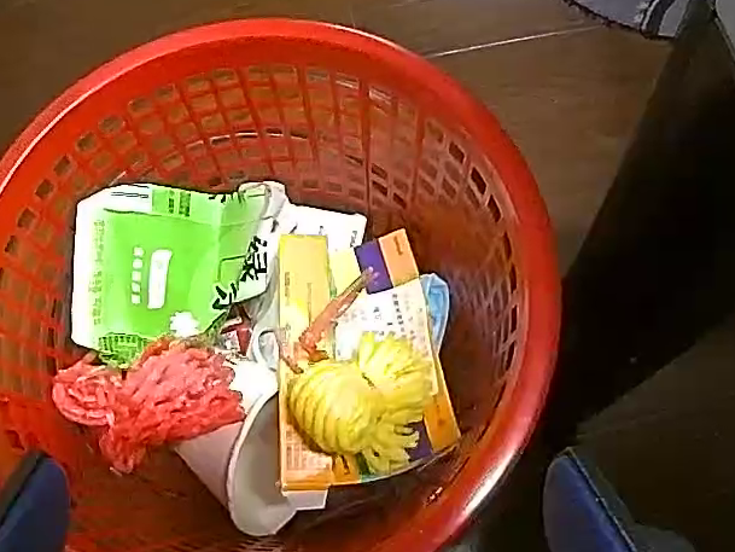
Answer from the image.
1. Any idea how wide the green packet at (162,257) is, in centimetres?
8.0 centimetres.
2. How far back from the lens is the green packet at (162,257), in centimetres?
28.8 centimetres.
